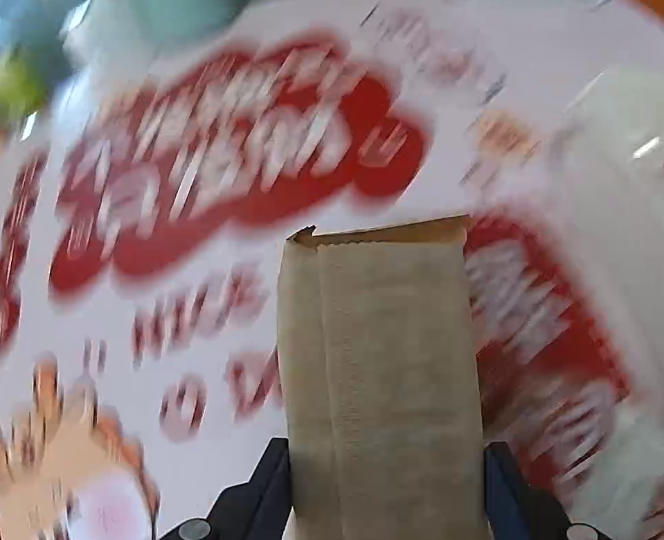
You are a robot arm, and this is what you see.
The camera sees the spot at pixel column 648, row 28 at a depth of 16.2 in.
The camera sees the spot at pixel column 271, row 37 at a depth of 17.4 in.
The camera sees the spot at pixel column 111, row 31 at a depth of 16.8 in.
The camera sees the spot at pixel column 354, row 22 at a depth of 17.1 in.
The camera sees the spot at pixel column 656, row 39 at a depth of 15.5 in.
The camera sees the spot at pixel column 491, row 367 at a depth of 8.1 in.
